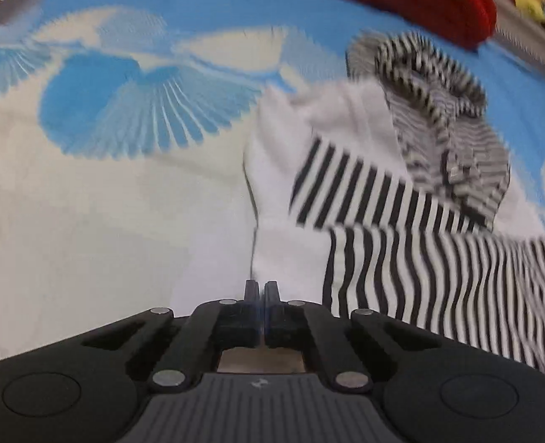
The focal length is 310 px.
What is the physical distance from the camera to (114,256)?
0.214m

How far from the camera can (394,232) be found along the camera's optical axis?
0.258 meters

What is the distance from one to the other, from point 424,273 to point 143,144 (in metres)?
0.275

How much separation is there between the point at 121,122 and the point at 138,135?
2.9 cm

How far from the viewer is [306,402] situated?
5.4 cm

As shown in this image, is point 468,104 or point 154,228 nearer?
point 154,228

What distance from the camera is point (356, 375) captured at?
0.203ft

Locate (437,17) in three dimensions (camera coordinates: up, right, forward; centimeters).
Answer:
(45.2, 37.7, 51.8)

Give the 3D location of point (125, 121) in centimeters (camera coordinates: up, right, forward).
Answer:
(9.8, -14.4, 27.2)

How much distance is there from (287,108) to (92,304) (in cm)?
23.6

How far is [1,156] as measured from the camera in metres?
0.229

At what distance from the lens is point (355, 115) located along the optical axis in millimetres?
300

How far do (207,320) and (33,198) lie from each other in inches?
9.29

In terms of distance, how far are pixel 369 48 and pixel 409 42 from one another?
0.064 metres

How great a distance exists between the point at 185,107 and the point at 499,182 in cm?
38.2

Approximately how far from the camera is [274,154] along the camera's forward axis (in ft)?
0.854

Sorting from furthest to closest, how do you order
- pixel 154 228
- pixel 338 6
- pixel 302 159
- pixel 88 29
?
pixel 338 6
pixel 88 29
pixel 302 159
pixel 154 228

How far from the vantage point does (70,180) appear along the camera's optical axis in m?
0.234

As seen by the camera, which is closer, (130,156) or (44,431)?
(44,431)

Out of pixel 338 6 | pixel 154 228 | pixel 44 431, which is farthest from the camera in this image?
pixel 338 6

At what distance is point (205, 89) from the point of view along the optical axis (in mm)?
310

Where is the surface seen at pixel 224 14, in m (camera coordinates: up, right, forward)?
(0.323, -0.073, 0.407)

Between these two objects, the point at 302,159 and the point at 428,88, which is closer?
the point at 302,159
